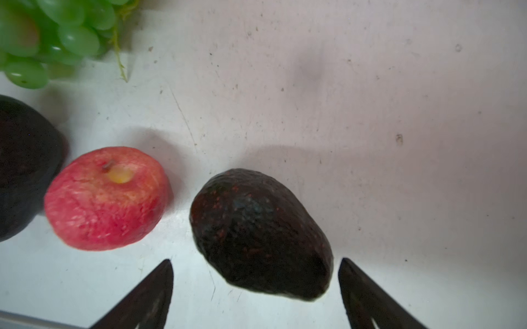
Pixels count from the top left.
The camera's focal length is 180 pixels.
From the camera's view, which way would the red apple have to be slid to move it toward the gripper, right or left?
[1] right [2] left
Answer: [1]
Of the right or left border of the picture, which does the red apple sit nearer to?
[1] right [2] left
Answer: [2]
